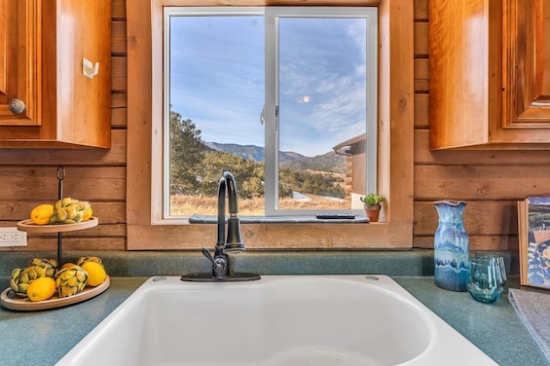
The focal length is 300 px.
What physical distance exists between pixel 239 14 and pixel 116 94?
24.9 inches

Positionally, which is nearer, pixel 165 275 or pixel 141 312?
pixel 141 312

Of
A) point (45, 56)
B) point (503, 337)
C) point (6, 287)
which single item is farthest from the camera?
point (6, 287)

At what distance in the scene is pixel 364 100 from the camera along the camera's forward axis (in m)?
1.35

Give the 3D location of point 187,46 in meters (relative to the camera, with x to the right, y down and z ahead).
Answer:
(-0.39, -0.61, 1.36)

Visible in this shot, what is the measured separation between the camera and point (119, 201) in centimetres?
117

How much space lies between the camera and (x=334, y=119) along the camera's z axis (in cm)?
135

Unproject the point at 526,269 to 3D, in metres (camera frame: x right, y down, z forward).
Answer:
(0.87, 0.30, 1.05)

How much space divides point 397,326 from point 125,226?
102 cm

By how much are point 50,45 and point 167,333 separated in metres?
0.92

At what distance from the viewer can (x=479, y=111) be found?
35.0 inches

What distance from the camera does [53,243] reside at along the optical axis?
115cm

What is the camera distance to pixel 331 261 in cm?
113

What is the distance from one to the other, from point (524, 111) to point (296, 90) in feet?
2.64

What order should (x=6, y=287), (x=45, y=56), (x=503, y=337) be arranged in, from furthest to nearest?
(x=6, y=287) > (x=45, y=56) > (x=503, y=337)

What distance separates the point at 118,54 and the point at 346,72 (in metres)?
0.93

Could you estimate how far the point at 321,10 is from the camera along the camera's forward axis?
132 cm

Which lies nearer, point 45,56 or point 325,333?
point 45,56

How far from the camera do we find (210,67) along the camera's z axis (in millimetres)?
1365

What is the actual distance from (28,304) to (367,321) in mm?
1013

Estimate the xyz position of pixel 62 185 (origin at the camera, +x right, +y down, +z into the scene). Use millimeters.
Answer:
(-803, 10, 1149)

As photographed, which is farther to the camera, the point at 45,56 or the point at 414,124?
the point at 414,124

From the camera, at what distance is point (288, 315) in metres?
1.04
